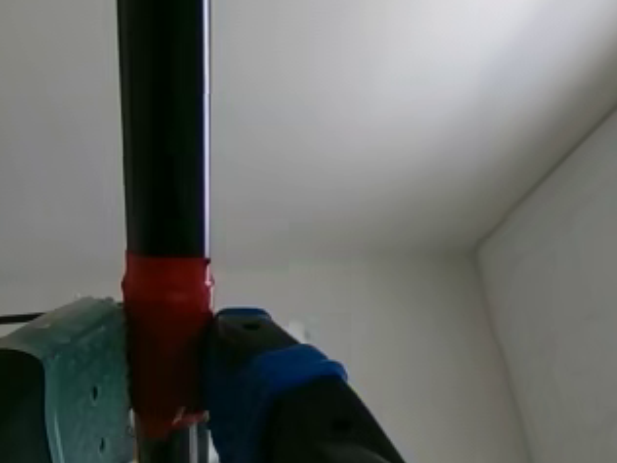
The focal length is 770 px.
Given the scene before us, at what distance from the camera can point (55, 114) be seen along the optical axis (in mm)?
1666

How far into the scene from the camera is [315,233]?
2533 mm

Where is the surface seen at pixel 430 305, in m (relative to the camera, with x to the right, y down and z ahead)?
(0.439, 0.273, 2.820)

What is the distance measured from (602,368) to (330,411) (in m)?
2.379

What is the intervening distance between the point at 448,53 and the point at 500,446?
1.449 m

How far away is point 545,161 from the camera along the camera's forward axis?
2.383 m

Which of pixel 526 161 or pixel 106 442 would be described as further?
pixel 526 161

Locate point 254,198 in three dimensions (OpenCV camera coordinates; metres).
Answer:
(-0.159, -0.094, 2.240)

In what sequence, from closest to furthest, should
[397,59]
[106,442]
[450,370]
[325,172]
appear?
1. [106,442]
2. [397,59]
3. [325,172]
4. [450,370]

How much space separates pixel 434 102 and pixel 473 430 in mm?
1228

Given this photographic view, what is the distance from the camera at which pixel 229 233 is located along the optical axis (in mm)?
2409

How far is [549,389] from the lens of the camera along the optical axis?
2530mm

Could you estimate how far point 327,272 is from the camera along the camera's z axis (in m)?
2.767

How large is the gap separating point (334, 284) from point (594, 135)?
3.201ft

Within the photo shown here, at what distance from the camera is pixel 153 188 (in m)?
0.114

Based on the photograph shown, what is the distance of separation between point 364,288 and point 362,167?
69.7 centimetres

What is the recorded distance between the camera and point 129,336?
0.121 metres

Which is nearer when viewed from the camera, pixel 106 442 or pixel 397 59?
pixel 106 442

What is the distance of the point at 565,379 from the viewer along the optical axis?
246.0 cm

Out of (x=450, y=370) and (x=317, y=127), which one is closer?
(x=317, y=127)

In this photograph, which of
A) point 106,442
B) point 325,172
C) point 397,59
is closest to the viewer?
point 106,442

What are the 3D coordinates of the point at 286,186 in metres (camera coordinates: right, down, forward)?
(-0.068, -0.125, 2.217)

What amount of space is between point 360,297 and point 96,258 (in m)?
0.949
